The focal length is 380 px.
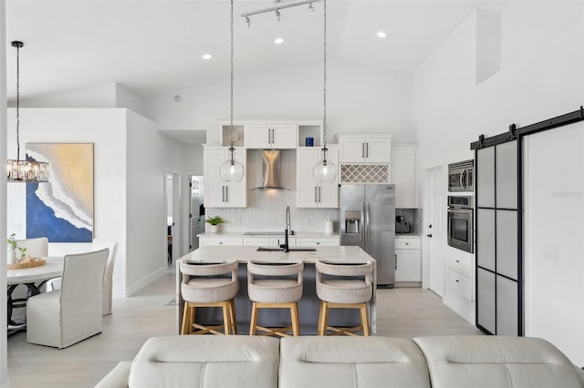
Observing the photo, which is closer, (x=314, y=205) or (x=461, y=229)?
(x=461, y=229)

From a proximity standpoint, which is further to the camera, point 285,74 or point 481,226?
point 285,74

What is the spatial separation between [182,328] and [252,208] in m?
3.48

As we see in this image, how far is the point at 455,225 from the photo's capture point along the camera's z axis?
15.8ft

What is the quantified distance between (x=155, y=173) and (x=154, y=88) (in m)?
1.43

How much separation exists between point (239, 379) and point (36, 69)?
202 inches

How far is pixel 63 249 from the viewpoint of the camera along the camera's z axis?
542 cm

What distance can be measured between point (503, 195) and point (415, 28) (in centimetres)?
264

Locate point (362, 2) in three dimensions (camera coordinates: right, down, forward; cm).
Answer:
(85, -231, 462)

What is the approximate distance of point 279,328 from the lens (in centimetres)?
388

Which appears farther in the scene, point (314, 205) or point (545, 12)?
point (314, 205)

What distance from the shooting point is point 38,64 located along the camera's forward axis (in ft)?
15.5

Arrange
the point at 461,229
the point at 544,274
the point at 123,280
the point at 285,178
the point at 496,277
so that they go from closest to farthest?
the point at 544,274 → the point at 496,277 → the point at 461,229 → the point at 123,280 → the point at 285,178

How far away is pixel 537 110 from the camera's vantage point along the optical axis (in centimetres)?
320

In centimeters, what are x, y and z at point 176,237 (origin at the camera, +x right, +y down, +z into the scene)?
(-243, 91, 808)

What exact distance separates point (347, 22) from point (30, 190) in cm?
501

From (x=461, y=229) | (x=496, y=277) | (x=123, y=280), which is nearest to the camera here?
(x=496, y=277)

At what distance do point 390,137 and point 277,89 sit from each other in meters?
2.15

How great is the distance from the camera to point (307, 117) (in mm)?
6820

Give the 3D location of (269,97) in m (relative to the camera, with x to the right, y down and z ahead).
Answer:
(-0.40, -1.71, 6.83)

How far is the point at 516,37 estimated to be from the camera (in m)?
4.07

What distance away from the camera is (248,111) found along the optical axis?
6805 mm

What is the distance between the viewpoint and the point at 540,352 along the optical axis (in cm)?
151
